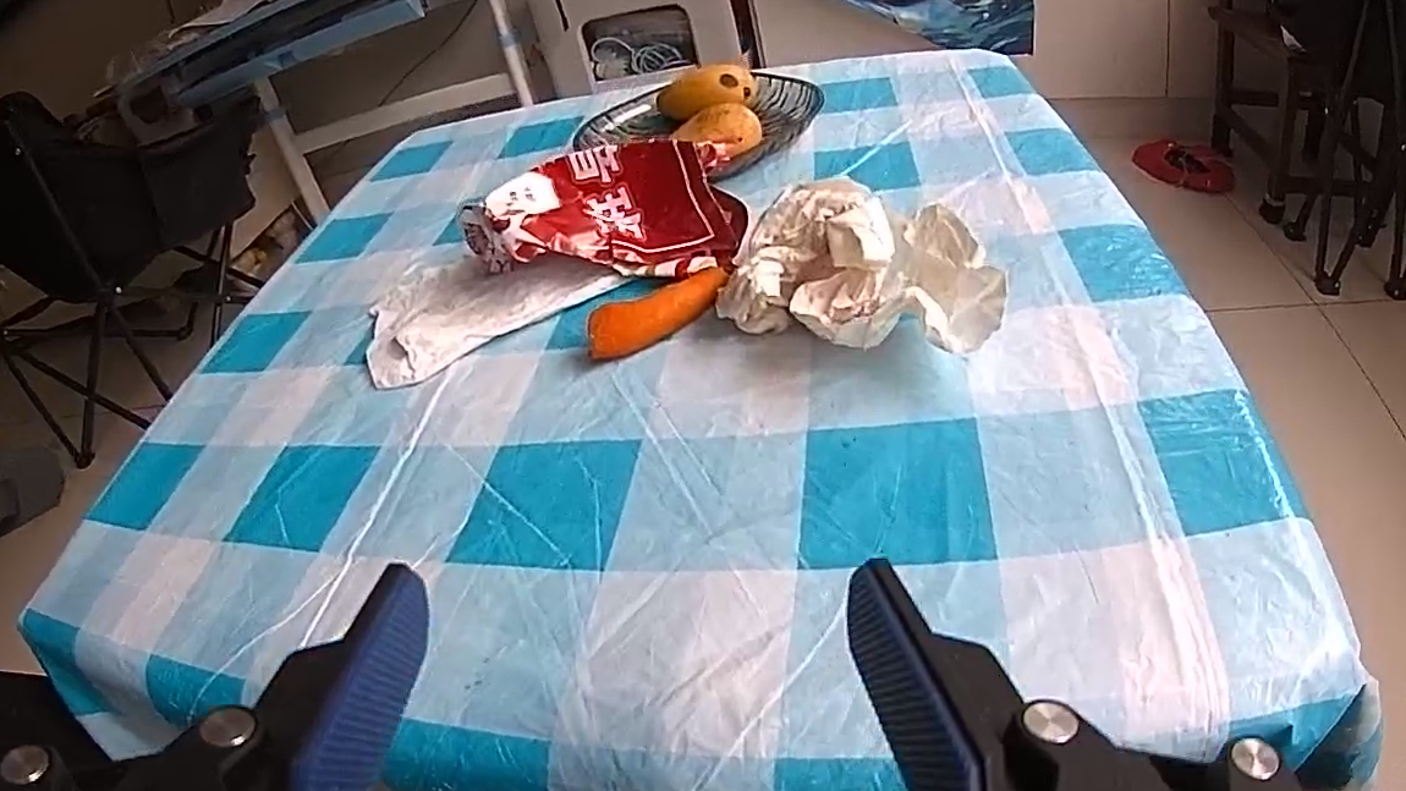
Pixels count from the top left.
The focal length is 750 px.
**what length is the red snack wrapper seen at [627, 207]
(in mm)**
Best guess, 129mm.

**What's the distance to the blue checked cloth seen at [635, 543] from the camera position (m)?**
Approximately 0.218m.

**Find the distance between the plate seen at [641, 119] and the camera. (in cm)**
It's 47.9cm away.

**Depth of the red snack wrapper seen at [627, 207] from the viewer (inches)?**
I'd estimate 13.7in.

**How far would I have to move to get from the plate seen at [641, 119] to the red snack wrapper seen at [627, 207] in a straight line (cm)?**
Straight line: 16.0cm.

